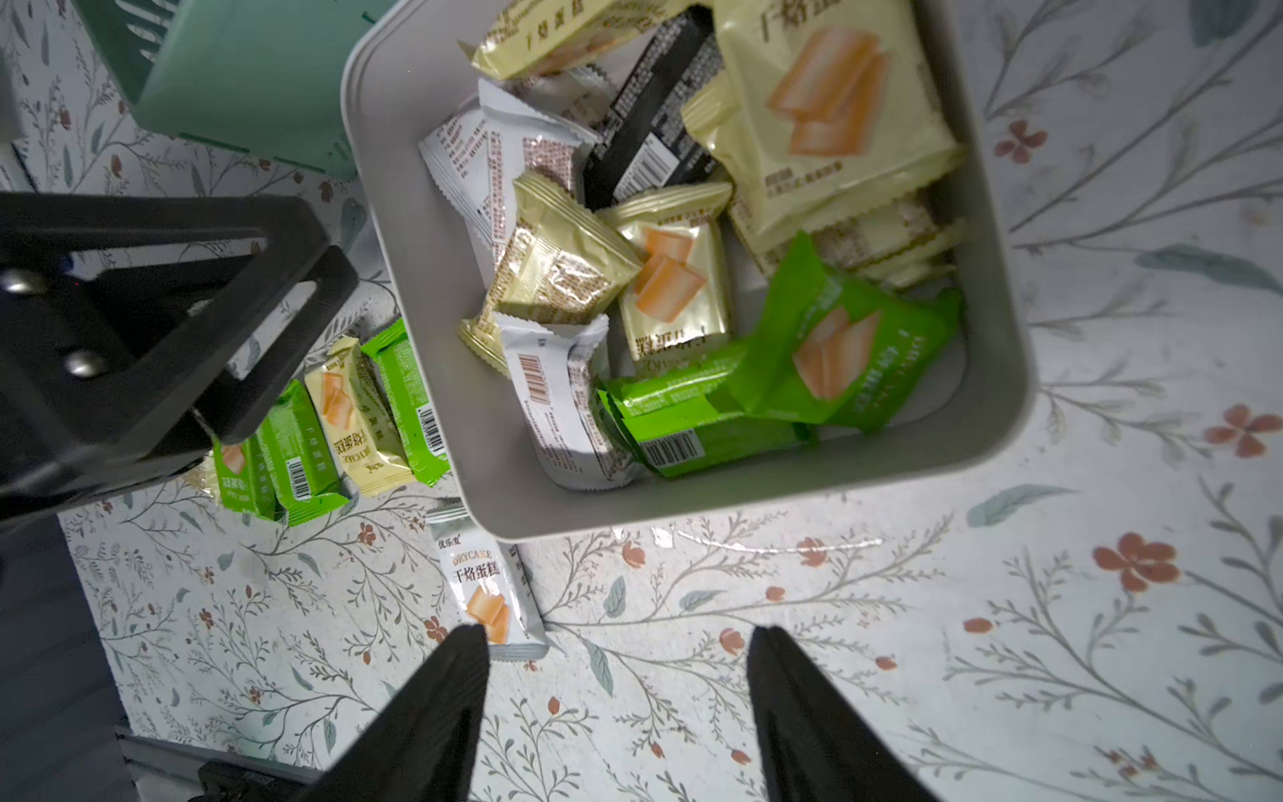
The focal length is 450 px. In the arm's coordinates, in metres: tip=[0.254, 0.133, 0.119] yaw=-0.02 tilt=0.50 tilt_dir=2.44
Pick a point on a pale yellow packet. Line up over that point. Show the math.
Pale yellow packet: pixel (358, 424)
Going straight down, the gripper lands at: (725, 476)
Gap right in the image: about -0.205 m
Gap up in the image: about 0.007 m
Image right, in the arm's axes = (cos(yaw), sin(yaw)) = (cos(-0.02), sin(-0.02)) = (1.000, -0.020)
Image up, in the arm's axes = (-sin(yaw), cos(yaw)) = (0.020, 1.000)
Move = gap right * image right + gap up * image up = -0.205 * (1.000, -0.020) + 0.007 * (0.020, 1.000) = (-0.205, 0.011) m
Goal = tip + move = (0.254, 0.133) + (-0.205, 0.011) = (0.049, 0.144) m
Distance to move = sqrt((-0.205)^2 + 0.011^2) = 0.205 m
Lined up before the move (within 0.02 m)? 0.205 >= 0.02, so no
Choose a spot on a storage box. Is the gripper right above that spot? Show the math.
Storage box: pixel (407, 79)
Going straight down, the gripper lands at: (725, 476)
Gap right in the image: about -0.126 m
Gap up in the image: about 0.154 m
Image right, in the arm's axes = (cos(yaw), sin(yaw)) = (cos(-0.02), sin(-0.02)) = (1.000, -0.020)
Image up, in the arm's axes = (-sin(yaw), cos(yaw)) = (0.020, 1.000)
Move = gap right * image right + gap up * image up = -0.126 * (1.000, -0.020) + 0.154 * (0.020, 1.000) = (-0.123, 0.157) m
Goal = tip + move = (0.254, 0.133) + (-0.123, 0.157) = (0.131, 0.290) m
Distance to move = sqrt((-0.123)^2 + 0.157^2) = 0.199 m
Lined up (within 0.02 m)? 0.199 >= 0.02, so no
